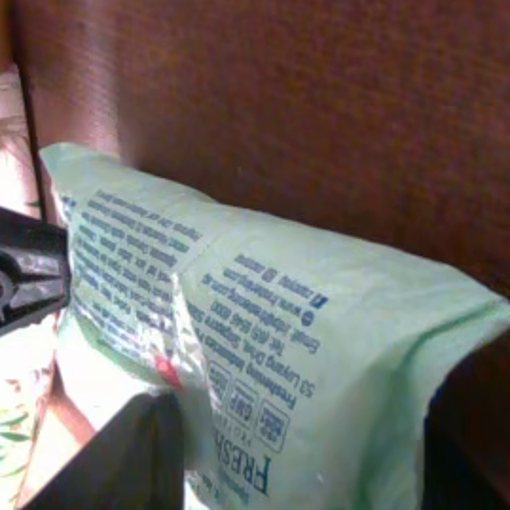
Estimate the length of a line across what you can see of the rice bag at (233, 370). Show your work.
Actual span ≈ 4.4 cm
Endpoints: (194, 493), (282, 221)
Span in the image = √((282 - 194)² + (493 - 221)²) = 286 px
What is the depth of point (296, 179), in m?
0.103
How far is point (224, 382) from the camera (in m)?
0.086
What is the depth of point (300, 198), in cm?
10.3
